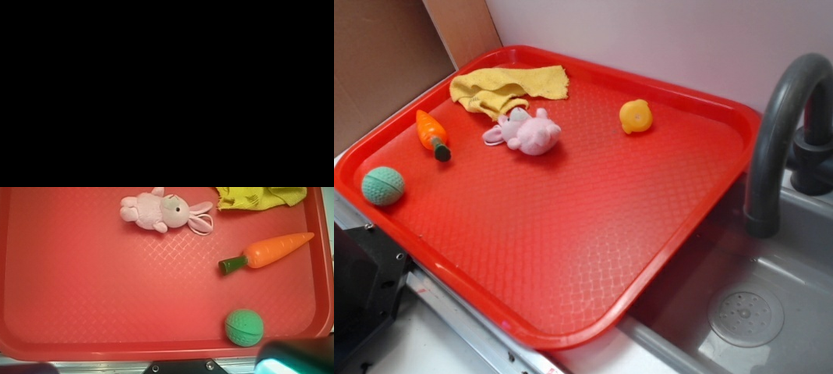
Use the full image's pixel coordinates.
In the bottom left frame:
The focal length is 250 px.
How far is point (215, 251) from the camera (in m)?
0.309
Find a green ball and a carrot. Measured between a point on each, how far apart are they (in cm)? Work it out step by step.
Green ball: pixel (244, 327), depth ≈ 26.6 cm
Carrot: pixel (267, 252), depth ≈ 28.8 cm
Offset in the image plane ≈ 9.0 cm
Depth offset = 28.8 - 26.6 = 2.2 cm
Total distance = √(offset in the image plane² + depth offset²) = √(9.0² + 2.2²) = 9.3 cm
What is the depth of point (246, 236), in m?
0.313
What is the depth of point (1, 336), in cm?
28.3
